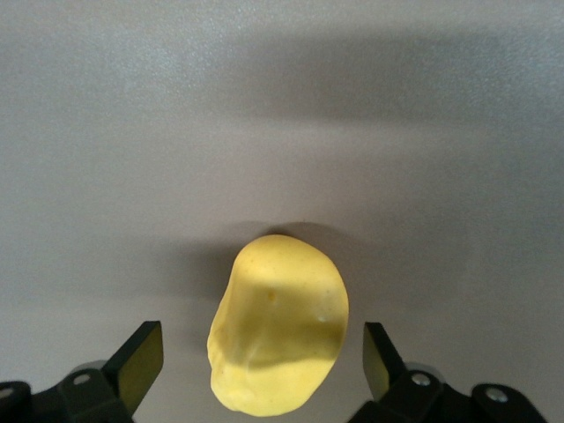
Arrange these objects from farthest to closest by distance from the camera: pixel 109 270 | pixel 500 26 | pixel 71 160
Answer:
pixel 109 270, pixel 71 160, pixel 500 26

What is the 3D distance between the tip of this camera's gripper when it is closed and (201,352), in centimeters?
5.1

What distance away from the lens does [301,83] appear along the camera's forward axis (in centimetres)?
13.6

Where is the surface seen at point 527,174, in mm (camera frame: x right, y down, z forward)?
(102, -17, 142)

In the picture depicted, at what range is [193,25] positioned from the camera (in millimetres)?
131

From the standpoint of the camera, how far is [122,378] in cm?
11.5

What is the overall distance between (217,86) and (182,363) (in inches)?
6.09

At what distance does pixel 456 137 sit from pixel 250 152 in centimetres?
8.6

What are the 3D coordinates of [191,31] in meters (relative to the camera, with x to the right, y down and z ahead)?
(-0.036, -0.071, 0.132)

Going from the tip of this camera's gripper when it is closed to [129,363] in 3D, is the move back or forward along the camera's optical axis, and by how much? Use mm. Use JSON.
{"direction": "back", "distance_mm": 45}

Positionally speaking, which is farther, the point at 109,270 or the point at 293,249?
the point at 109,270

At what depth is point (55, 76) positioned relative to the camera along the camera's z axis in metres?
0.141

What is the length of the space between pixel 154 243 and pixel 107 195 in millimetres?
32

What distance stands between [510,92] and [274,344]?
0.445 feet

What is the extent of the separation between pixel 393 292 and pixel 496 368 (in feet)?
0.248

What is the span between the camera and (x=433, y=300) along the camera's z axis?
6.69 inches

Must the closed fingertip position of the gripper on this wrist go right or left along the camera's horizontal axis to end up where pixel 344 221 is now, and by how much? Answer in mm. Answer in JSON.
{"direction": "right", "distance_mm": 38}

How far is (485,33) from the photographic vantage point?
12.4 centimetres

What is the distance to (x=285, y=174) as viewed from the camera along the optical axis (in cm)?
15.1

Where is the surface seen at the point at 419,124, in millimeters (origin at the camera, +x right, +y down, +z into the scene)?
(55, -37, 139)

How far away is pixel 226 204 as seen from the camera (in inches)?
6.27

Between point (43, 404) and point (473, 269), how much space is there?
0.175 metres

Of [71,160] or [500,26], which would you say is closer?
[500,26]

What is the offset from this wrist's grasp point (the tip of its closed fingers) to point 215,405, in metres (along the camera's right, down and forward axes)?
(-0.033, 0.056, 0.046)

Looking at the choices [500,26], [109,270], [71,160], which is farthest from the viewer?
[109,270]

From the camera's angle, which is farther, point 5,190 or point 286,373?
point 5,190

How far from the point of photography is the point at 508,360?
180 millimetres
